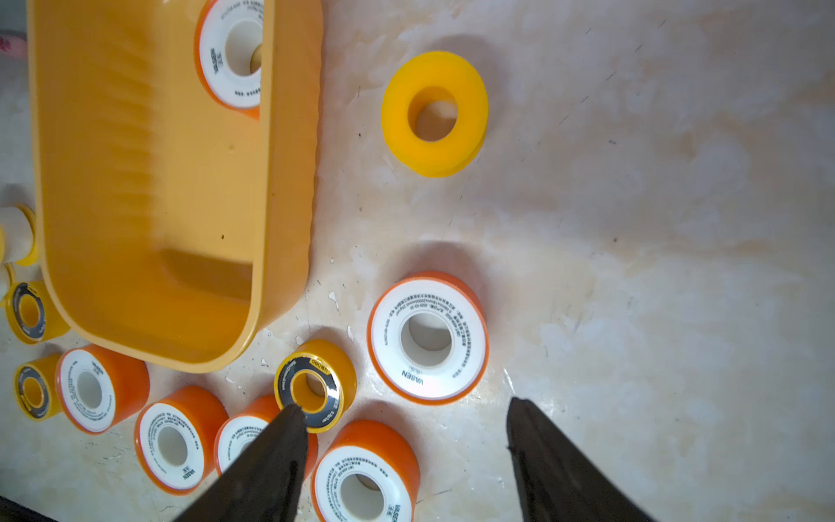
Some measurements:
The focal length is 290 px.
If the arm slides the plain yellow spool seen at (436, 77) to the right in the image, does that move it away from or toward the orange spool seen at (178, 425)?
Away from

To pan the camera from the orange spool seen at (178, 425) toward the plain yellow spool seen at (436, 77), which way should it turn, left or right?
Right

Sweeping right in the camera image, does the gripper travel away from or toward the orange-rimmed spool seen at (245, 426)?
Away from

